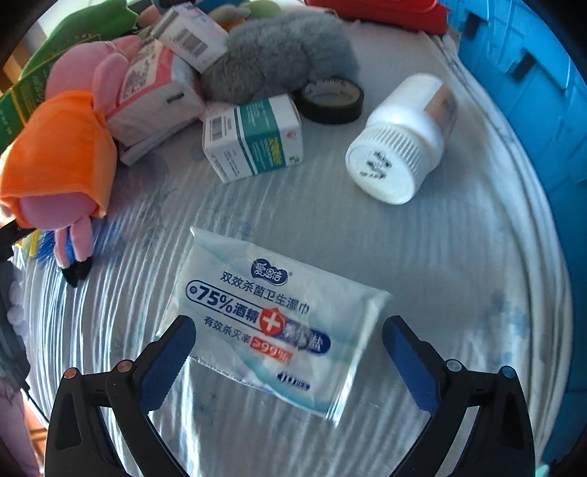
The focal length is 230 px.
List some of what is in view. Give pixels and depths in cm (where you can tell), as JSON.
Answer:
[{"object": "teal medicine box", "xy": [253, 136], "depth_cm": 12.0}, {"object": "white bottle", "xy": [400, 143], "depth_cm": 9.8}, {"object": "tape roll", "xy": [332, 99], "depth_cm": 15.7}, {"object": "grey furry toy", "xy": [279, 55], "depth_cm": 11.9}, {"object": "pale blue wet-wipe packet", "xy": [272, 324], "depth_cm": 11.1}, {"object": "blue bin", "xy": [551, 110]}]

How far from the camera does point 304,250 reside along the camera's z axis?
128 mm

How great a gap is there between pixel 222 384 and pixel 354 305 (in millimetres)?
88

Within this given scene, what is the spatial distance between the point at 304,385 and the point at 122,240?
6.78 inches

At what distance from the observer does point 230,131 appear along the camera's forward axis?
124 millimetres

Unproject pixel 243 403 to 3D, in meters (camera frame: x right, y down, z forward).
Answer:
(-0.028, 0.093, 0.102)

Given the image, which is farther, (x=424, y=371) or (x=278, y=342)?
(x=278, y=342)

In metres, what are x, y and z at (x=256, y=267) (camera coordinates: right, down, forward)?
(-0.020, 0.016, 0.125)

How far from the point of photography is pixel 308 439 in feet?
0.295

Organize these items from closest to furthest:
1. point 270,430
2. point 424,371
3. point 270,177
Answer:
point 424,371, point 270,430, point 270,177

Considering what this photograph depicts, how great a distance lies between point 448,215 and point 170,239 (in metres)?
0.187

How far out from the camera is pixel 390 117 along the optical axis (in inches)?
4.09

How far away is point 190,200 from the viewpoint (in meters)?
0.149

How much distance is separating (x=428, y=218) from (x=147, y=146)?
23.9cm

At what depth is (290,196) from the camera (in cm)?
14.0

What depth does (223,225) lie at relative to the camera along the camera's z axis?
0.138 meters

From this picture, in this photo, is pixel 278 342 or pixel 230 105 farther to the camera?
pixel 230 105

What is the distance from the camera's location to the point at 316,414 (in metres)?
0.093
